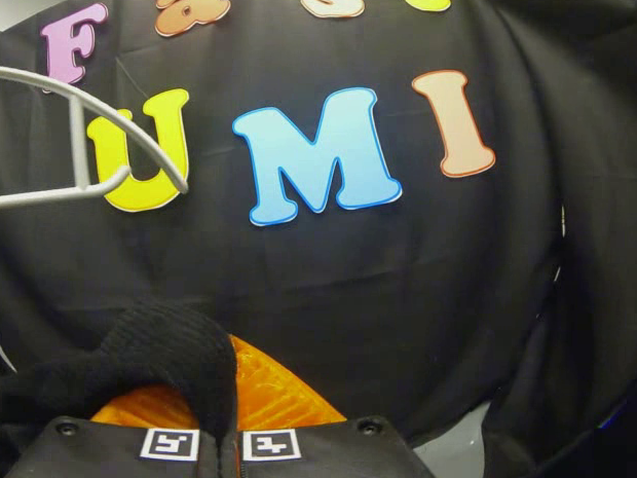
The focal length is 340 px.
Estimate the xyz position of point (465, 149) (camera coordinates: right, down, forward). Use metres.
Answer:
(0.370, -0.220, 0.713)

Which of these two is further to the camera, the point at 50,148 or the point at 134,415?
the point at 50,148

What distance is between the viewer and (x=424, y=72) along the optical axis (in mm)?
697

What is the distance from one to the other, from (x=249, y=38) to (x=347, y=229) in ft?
1.915

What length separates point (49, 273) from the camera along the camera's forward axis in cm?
64.1

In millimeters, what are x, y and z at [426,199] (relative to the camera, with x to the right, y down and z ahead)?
(252, -91, 720)

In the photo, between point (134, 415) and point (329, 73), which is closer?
point (134, 415)

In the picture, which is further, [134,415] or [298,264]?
[298,264]

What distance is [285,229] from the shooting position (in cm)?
70.1

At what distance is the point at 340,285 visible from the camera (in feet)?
2.356

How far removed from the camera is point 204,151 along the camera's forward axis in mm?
680

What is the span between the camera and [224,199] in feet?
2.255

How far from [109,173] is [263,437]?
2.676 feet

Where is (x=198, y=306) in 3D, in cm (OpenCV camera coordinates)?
(-25.8, 17.9, 69.0)

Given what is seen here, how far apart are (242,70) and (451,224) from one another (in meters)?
0.641

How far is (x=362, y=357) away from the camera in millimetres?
736

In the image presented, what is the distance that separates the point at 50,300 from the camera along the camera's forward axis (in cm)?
64.3

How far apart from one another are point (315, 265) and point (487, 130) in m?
0.569

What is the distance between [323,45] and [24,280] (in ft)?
3.550

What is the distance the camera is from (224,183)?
0.686m

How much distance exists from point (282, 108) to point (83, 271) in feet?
2.175
